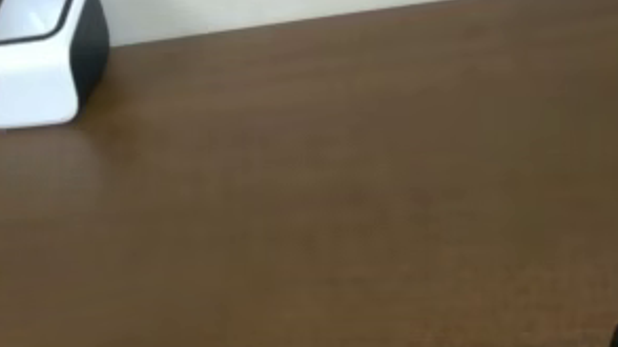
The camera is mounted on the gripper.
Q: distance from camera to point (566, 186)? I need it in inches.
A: About 15.1 in
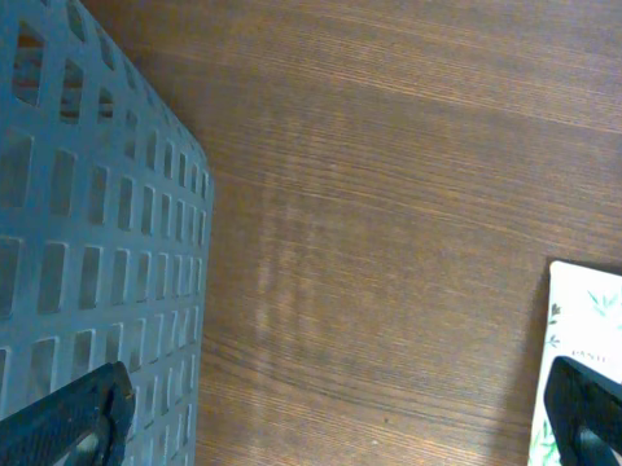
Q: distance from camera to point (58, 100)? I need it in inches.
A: About 6.4 in
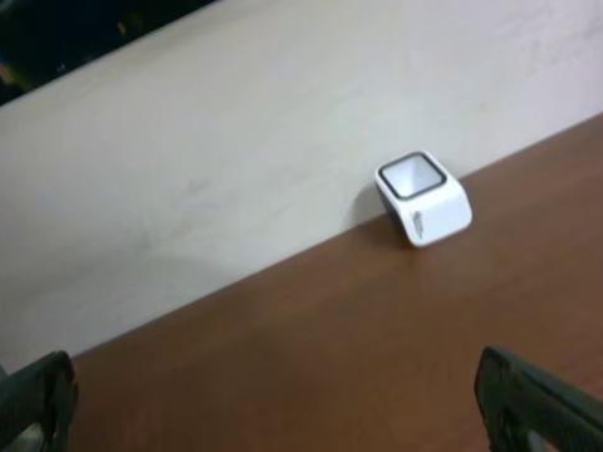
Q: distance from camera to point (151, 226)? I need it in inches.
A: About 24.7 in
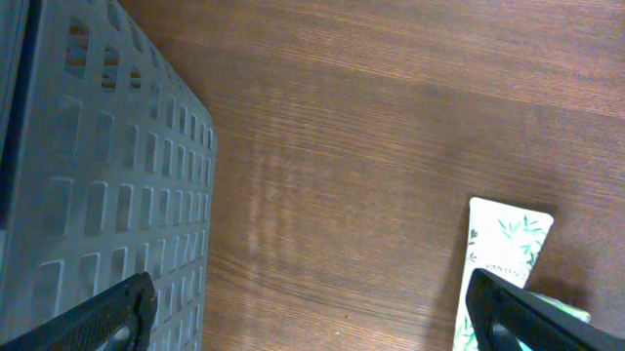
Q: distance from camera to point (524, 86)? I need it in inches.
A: About 14.0 in
